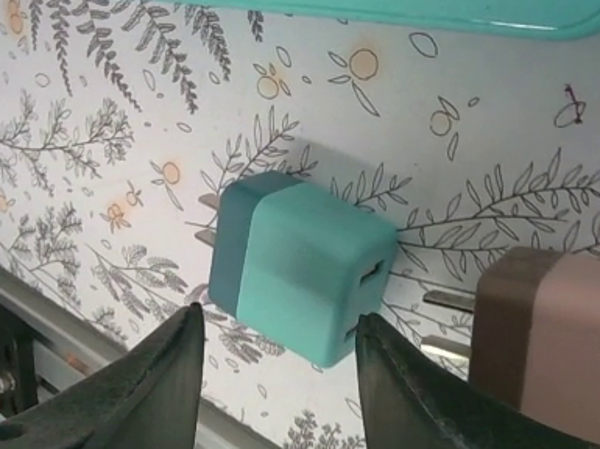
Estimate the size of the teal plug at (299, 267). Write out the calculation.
Actual size ≈ 5.1 cm
Opposite edges: (217, 227), (379, 306)
Size in pixels = sqrt((379 - 217)^2 + (306 - 227)^2) = 180 px
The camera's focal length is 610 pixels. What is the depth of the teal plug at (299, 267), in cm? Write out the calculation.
Depth = focal length * actual size / size in pixels = 610 * 5.1 / 180 = 17.3 cm
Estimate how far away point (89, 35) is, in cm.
23.0
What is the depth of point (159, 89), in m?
0.214
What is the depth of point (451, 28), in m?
0.116
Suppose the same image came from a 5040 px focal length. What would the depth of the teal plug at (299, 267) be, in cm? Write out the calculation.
Depth = focal length * actual size / size in pixels = 5040 * 5.1 / 180 = 142.8 cm
